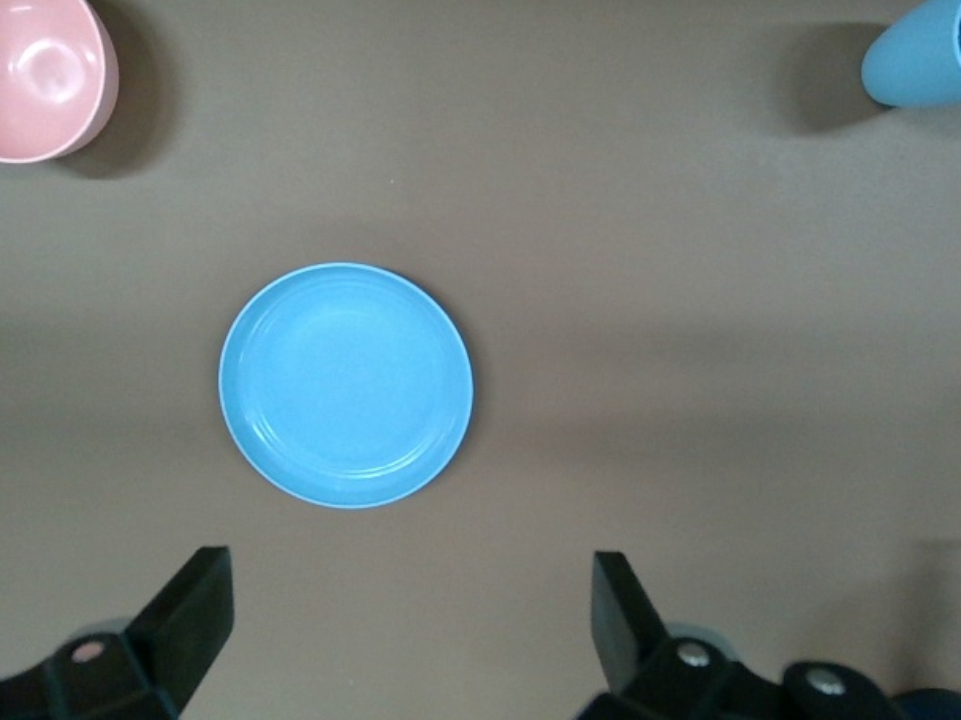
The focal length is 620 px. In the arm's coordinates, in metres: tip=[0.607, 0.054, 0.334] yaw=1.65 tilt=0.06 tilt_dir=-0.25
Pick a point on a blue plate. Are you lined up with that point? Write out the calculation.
Blue plate: pixel (345, 385)
Where the gripper would land: (448, 348)
Gap right in the image ~ -0.084 m
Gap up in the image ~ -0.030 m
Image right, in the arm's axes = (cos(yaw), sin(yaw)) = (cos(1.65), sin(1.65)) = (-0.079, 0.997)
Image up, in the arm's axes = (-sin(yaw), cos(yaw)) = (-0.997, -0.079)
Move = gap right * image right + gap up * image up = -0.084 * (-0.079, 0.997) + (-0.030) * (-0.997, -0.079) = (0.037, -0.081) m
Target = tip + move = (0.607, 0.054) + (0.037, -0.081) = (0.644, -0.027) m
Distance to move = sqrt(0.037**2 + (-0.081)**2) = 0.089 m
Lined up (within 0.02 m)? 0.089 >= 0.02, so no
